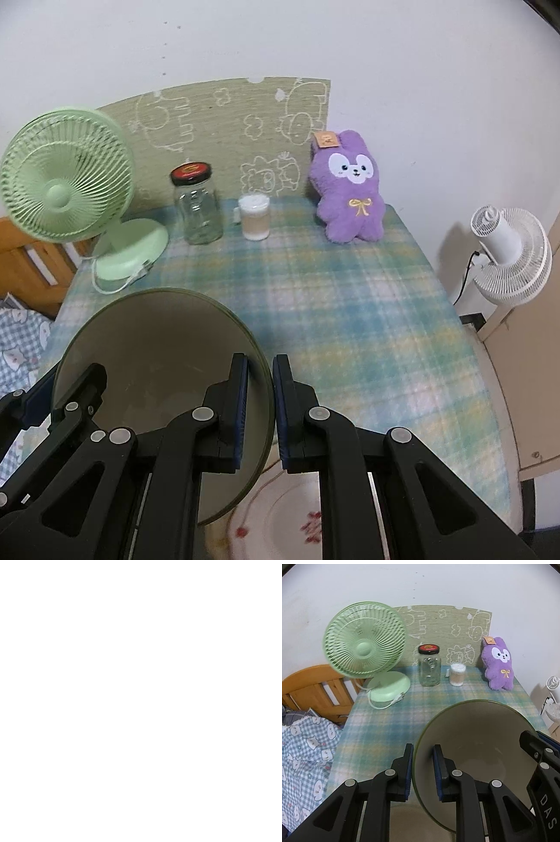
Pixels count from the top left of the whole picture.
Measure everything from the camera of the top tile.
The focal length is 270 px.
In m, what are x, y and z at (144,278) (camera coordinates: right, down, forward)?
(-0.237, -0.004, 0.423)

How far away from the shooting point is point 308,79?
0.389 meters

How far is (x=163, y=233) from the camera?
48.9 centimetres

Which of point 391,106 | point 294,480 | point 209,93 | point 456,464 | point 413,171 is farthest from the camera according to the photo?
point 413,171

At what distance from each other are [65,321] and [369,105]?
0.709 meters

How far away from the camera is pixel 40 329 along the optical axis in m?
0.581

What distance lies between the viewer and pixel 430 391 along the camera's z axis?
0.972 ft

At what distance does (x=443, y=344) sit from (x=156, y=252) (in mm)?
519

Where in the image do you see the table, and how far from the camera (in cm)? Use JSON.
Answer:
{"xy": [367, 310], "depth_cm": 38.6}

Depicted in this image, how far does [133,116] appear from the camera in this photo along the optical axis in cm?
38.4

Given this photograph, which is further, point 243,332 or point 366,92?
point 366,92

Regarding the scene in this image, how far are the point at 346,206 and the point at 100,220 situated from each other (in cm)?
40.4

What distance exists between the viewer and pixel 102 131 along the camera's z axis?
23.2 centimetres

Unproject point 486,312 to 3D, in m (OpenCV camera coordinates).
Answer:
(1.141, 0.156, 1.121)

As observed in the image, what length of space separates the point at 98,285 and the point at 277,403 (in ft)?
1.523

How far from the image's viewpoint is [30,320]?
23.01 inches

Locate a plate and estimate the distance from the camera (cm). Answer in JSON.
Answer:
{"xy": [286, 517], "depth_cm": 18.0}

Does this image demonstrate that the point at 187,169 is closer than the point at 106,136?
No

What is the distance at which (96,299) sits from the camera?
15.30 inches
